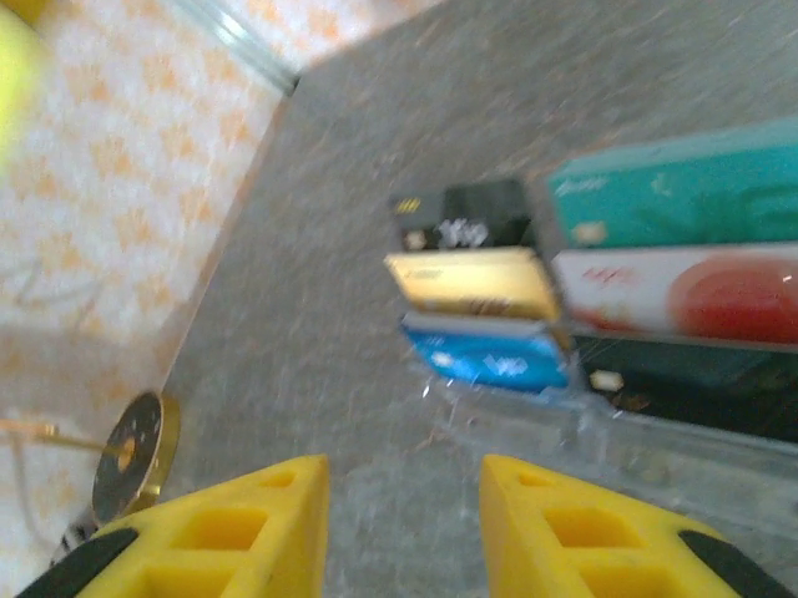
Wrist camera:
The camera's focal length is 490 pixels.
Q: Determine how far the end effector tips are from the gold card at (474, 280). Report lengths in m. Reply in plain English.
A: The separation between the fingertips and the gold card at (474, 280) measures 0.152 m.
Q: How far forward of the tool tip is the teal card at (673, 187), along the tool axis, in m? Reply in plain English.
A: Moving straight along its axis, the tool tip reaches the level of the teal card at (673, 187) after 0.096 m.
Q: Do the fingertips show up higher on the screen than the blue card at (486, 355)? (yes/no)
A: No.
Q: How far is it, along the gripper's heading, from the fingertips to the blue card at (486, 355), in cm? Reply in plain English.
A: The forward distance from the fingertips along the gripper's axis to the blue card at (486, 355) is 13.8 cm.
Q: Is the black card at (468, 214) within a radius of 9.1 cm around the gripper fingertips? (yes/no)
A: no
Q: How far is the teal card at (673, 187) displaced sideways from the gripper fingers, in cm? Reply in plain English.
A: The TCP must translate sideways to align with the teal card at (673, 187), by 9.2 cm right.
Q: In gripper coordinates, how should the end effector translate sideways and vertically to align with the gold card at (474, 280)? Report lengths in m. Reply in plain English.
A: The in-plane displacement from the gripper axis to the gold card at (474, 280) amounts to 0.033 m right and 0.025 m down.
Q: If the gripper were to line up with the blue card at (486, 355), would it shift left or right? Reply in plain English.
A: In the photo, the blue card at (486, 355) is found to the right of the gripper.
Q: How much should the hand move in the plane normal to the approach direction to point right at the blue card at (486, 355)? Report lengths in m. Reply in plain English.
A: The in-plane displacement from the gripper axis to the blue card at (486, 355) amounts to 0.041 m right and 0.062 m down.
